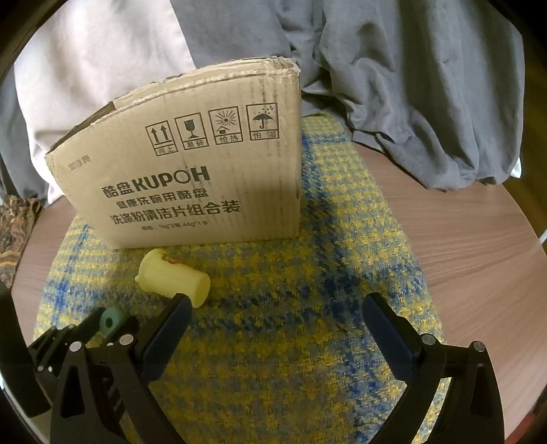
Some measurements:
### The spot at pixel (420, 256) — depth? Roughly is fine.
The camera is 19 cm from the spot at pixel (420, 256).

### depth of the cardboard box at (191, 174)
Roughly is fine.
It's roughly 13 cm from the lens.

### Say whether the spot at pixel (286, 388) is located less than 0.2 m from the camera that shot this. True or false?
True.

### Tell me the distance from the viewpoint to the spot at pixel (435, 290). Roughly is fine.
Looks like 16 cm.

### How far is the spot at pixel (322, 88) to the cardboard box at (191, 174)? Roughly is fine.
My estimate is 34 cm.

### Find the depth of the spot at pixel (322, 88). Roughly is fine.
Estimated at 33 cm.

